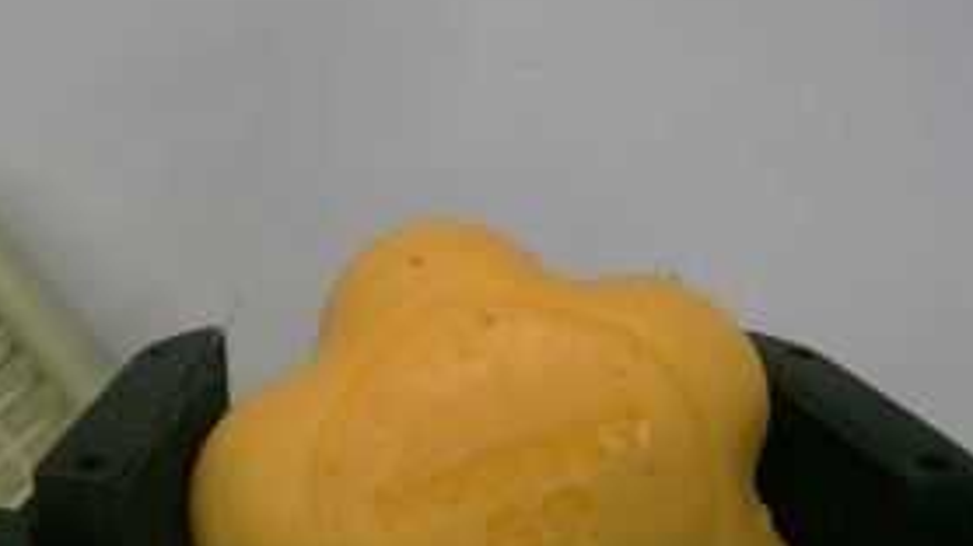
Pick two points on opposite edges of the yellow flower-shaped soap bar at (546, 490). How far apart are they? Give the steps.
Real span: about 5.5 cm
Endpoints: (194, 490), (754, 490)
Span in pixels = 754 - 194 = 560 px
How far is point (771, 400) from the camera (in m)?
0.081
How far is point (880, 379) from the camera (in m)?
0.175
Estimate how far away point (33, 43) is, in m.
0.213
